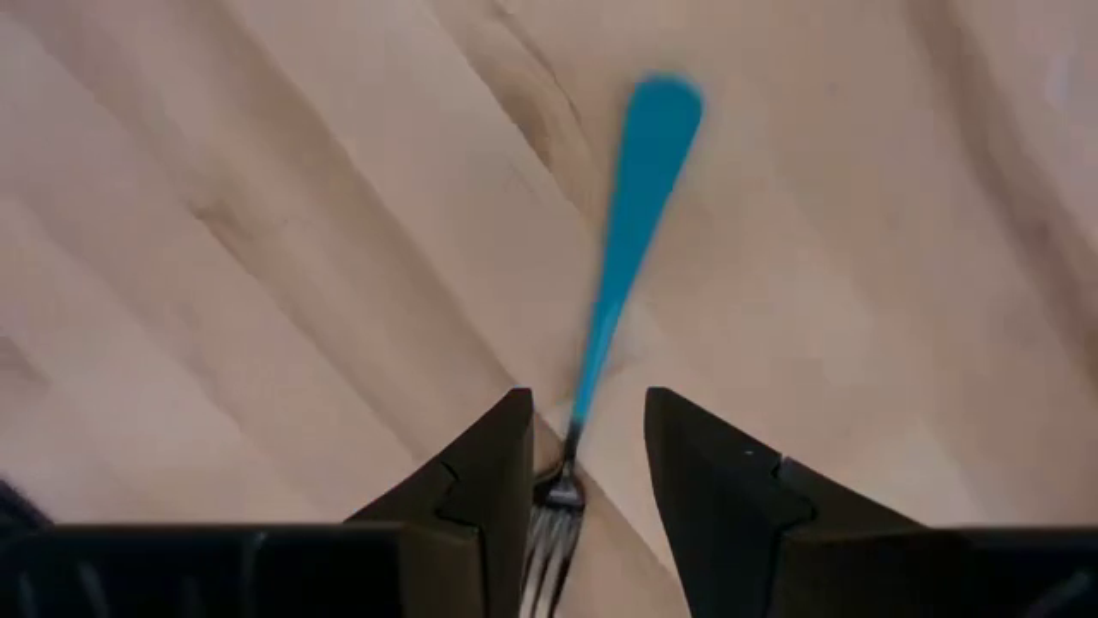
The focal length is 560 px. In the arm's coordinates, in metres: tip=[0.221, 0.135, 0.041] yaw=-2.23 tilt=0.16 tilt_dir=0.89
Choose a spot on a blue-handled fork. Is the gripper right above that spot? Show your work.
Blue-handled fork: at (613, 251)
Spot straight below the gripper: (612, 315)
Error right in the image ≈ -0.001 m
Error up in the image ≈ 0.018 m
Image right, in the arm's axes = (cos(yaw), sin(yaw)) = (cos(-2.23), sin(-2.23)) = (-0.612, -0.790)
Image up, in the arm's axes = (-sin(yaw), cos(yaw)) = (0.790, -0.612)
Move = error right × image right + error up × image up = -0.001 × (-0.612, -0.790) + 0.018 × (0.790, -0.612) = (0.015, -0.010) m
Goal = tip + move = (0.221, 0.135) + (0.015, -0.010) = (0.236, 0.125) m
Distance to move = √(0.015² + (-0.010)²) = 0.018 m
Lined up (within 0.02 m)? 0.018 < 0.02, so yes
